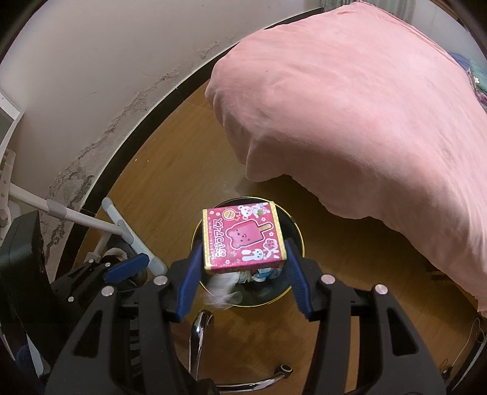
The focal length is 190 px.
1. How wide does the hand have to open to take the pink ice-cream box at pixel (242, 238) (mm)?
roughly 49 mm
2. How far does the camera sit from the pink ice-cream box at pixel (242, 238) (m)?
roughly 0.113 m
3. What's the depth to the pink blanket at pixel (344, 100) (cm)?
roughly 24.7 cm
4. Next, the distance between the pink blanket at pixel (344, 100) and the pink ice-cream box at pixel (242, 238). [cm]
roughly 28.6 cm
